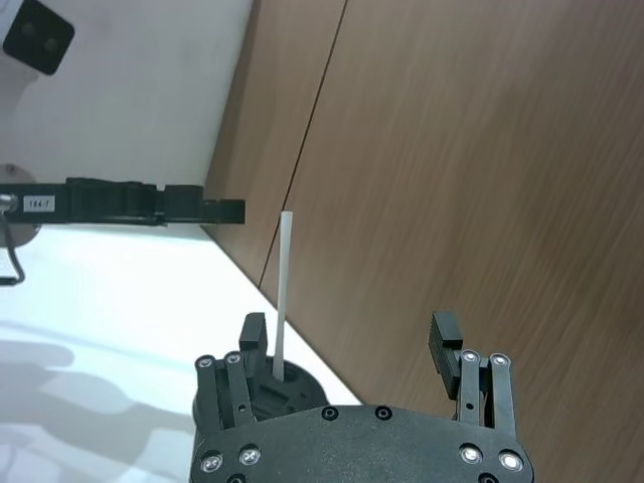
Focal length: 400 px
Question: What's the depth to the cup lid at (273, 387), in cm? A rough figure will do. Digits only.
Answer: 26

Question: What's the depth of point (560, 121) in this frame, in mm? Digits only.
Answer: 308

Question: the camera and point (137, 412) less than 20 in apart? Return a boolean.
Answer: true

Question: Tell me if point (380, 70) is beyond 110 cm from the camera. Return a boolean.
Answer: false

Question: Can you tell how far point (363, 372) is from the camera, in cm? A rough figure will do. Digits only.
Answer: 46

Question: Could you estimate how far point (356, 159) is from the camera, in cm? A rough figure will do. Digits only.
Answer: 50

